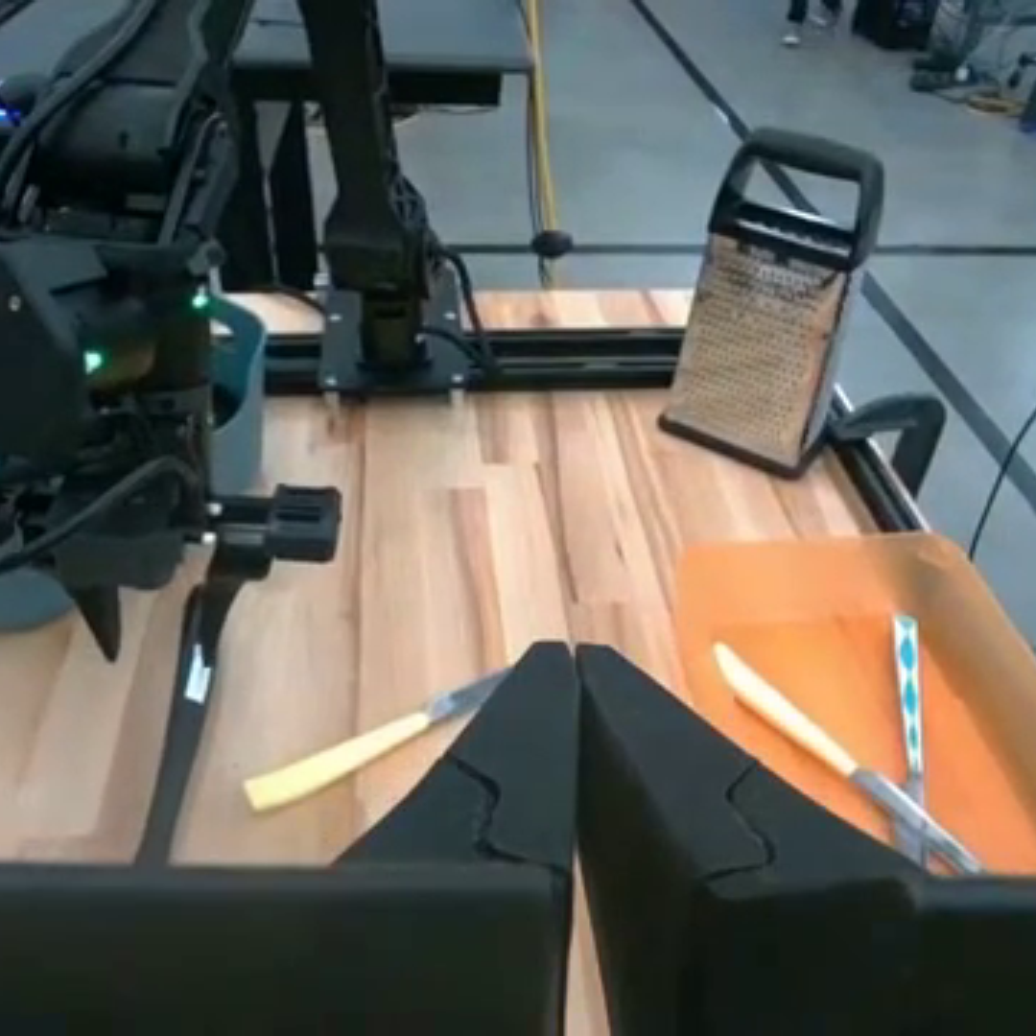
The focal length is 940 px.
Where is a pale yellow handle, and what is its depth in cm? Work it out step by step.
Position in the image: (277, 789)
Edges: (248, 799), (427, 727)
Size in the image = √((427 − 248)² + (799 − 727)²) = 193 px
Real size ≈ 10.7 cm
Depth = focal length × real size ÷ size in the image = 940 × 10.7 ÷ 193 = 52.1 cm
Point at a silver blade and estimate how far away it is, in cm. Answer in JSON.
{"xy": [450, 700], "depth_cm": 56.7}
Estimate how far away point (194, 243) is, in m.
0.381
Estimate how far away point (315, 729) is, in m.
0.553
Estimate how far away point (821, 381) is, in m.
0.706
